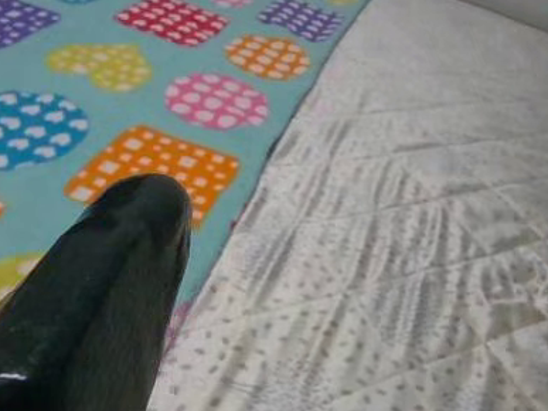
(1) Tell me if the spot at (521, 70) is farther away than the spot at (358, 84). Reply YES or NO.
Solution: YES
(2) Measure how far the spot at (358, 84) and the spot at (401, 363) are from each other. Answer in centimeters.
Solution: 47.8 cm
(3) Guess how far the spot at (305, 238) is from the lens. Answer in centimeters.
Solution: 58.4 cm
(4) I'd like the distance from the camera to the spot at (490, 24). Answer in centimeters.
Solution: 115.8 cm
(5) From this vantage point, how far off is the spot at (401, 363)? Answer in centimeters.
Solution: 49.0 cm
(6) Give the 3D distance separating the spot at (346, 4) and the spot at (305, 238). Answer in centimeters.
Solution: 62.9 cm
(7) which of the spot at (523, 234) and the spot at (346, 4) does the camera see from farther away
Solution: the spot at (346, 4)
